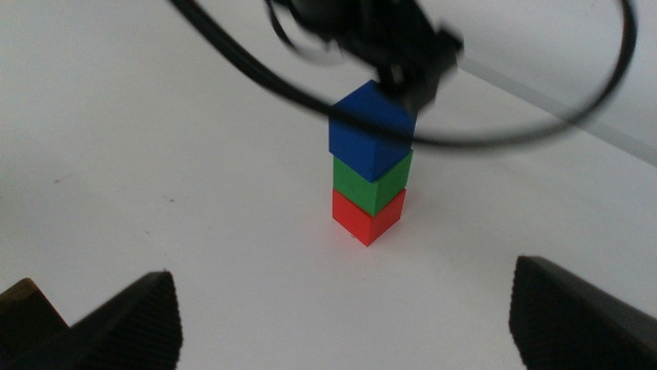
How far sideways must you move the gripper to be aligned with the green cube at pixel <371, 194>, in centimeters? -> right: 3.0 centimeters
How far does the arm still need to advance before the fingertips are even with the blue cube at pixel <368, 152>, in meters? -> 0.240 meters
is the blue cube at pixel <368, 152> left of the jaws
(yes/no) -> no
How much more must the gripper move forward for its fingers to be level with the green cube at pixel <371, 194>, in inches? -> 10.4 inches
